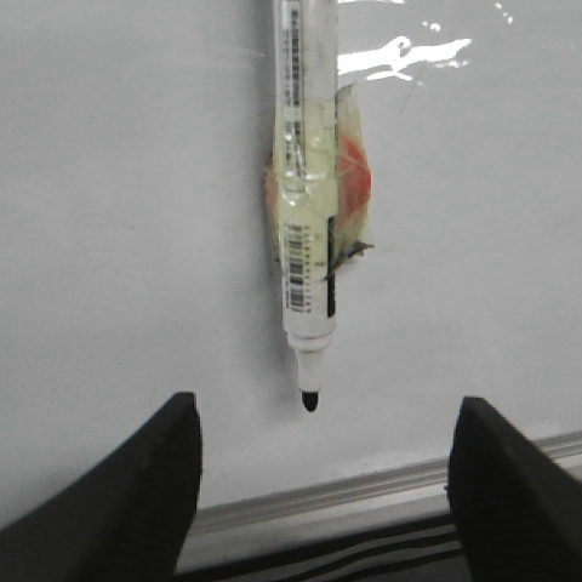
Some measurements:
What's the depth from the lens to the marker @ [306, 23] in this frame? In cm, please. 14.1cm
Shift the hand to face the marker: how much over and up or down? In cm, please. left: 0.4cm, then up: 7.6cm
